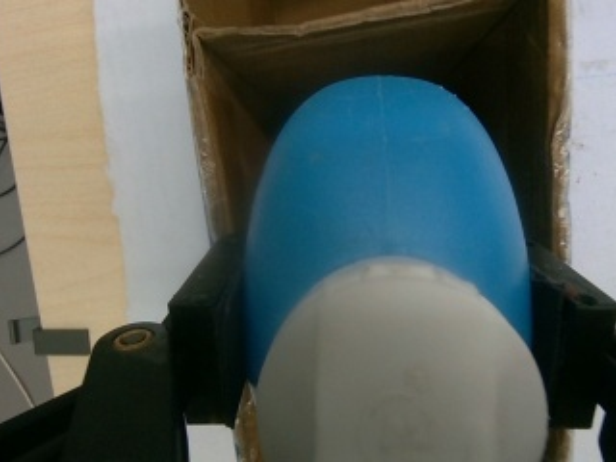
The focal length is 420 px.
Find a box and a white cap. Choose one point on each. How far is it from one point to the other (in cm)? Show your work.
Box: at (272, 49), depth ≈ 12.7 cm
White cap: at (401, 378), depth ≈ 5.3 cm
Offset across the image ≈ 7.9 cm
Depth offset = 12.7 − 5.3 = 7.4 cm
Straight-line distance = √(offset across the image² + depth offset²) = √(7.9² + 7.4²) = 10.8 cm
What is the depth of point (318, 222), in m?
0.068
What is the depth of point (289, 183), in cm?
7.4
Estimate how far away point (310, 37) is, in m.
0.123
